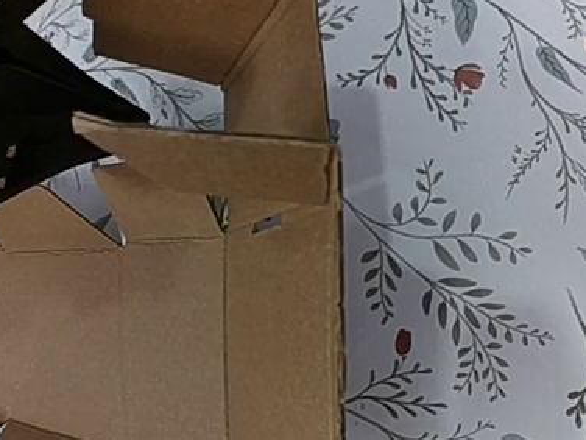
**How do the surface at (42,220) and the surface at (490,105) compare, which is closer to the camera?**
the surface at (490,105)

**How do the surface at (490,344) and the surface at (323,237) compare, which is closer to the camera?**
the surface at (323,237)

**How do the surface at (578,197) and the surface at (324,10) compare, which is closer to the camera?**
the surface at (578,197)

